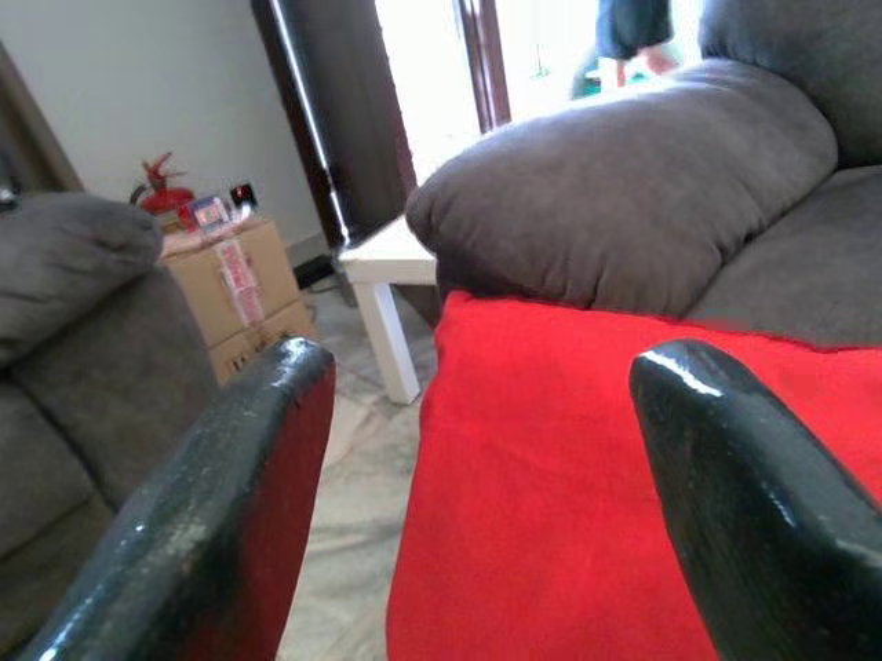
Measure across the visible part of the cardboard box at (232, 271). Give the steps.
Real span: about 16.8 cm
Edges: (218, 242), (258, 322)
Span in the image = sqrt((258 - 218)^2 + (322 - 242)^2) = 89 px
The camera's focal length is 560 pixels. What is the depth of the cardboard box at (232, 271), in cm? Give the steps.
Distance from the camera = focal length * real span / span in the image = 560 * 16.8 / 89 = 105.7 cm
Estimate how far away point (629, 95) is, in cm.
64.2
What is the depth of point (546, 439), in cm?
38.5
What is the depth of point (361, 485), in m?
0.975
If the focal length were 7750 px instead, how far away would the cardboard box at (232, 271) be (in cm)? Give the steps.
Distance from the camera = focal length * real span / span in the image = 7750 * 16.8 / 89 = 1462.9 cm
